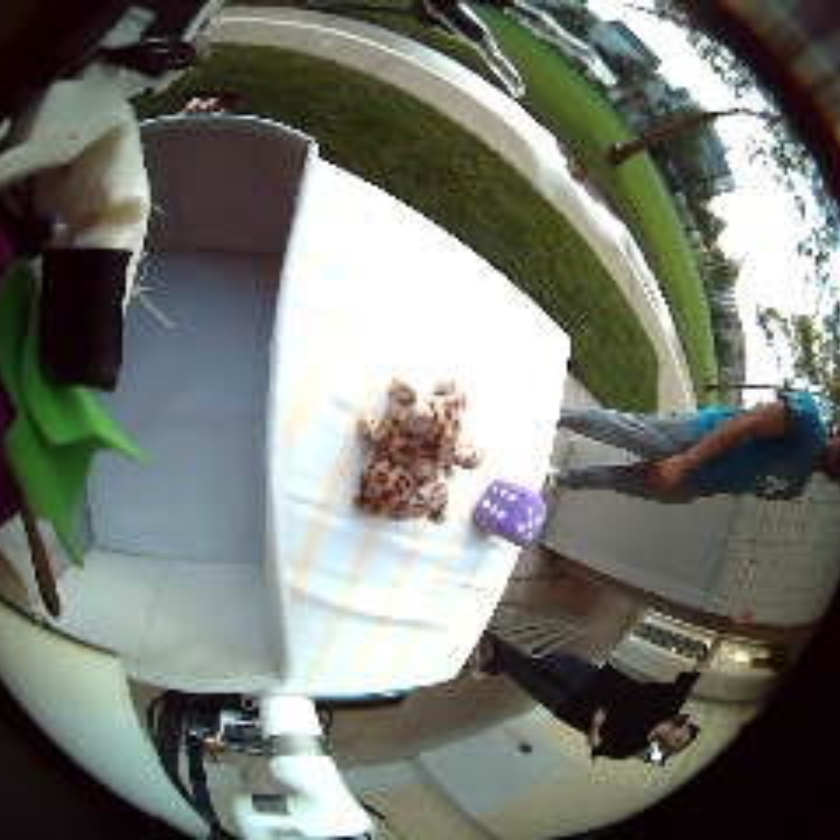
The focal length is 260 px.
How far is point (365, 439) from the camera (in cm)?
28.5
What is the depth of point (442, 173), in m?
1.30
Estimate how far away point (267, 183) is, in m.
0.15
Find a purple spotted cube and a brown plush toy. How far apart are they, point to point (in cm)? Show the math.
Purple spotted cube: pixel (509, 512), depth ≈ 29.1 cm
Brown plush toy: pixel (418, 446), depth ≈ 22.6 cm
Difference in the image plane ≈ 16.1 cm
Depth difference = 29.1 - 22.6 = 6.5 cm
Distance = √(difference in the image plane² + depth difference²) = √(16.1² + 6.5²) = 17.4 cm
